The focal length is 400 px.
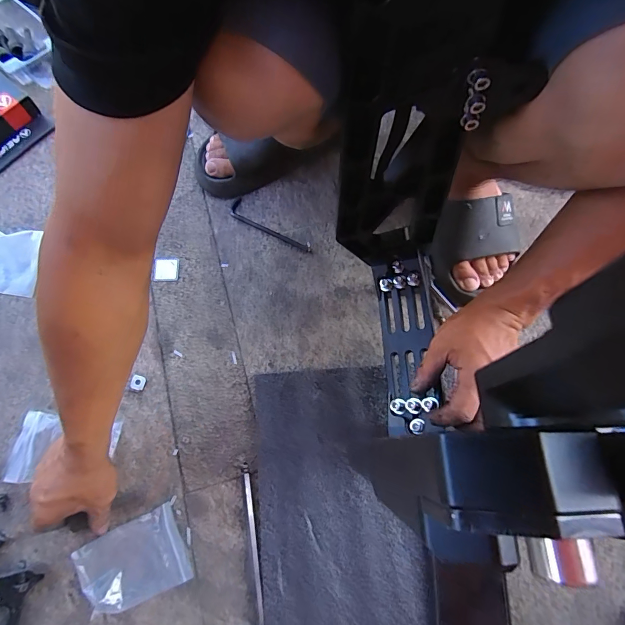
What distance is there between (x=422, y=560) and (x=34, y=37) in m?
0.972

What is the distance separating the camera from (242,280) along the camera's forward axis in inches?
21.81

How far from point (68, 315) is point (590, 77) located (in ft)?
1.158

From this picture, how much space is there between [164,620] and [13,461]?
0.244 meters

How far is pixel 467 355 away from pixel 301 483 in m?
0.239

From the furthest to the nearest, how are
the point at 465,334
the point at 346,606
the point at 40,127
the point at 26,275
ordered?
the point at 40,127, the point at 26,275, the point at 346,606, the point at 465,334

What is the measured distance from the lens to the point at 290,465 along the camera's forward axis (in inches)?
18.73

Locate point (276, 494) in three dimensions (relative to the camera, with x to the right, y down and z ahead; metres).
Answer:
(-0.043, 0.205, 0.468)

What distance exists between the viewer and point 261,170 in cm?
59.0

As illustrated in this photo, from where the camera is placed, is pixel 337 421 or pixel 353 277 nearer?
pixel 337 421

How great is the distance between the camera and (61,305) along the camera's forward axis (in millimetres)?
275

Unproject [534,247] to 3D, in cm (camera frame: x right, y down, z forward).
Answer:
(20.4, -6.2, 38.2)

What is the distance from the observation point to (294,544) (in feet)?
1.500

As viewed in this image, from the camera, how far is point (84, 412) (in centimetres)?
34.8

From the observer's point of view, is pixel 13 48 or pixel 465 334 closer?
pixel 465 334

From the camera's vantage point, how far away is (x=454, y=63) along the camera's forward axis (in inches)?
9.30

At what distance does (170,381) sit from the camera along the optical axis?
509 mm

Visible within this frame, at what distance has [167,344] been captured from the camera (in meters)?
0.521

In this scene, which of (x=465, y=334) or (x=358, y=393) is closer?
(x=465, y=334)

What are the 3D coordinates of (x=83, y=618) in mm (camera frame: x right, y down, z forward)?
(-245, 324, 434)

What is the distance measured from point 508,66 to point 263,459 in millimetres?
433

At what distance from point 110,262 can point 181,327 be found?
26.0 cm

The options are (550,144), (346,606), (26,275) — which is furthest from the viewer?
(26,275)
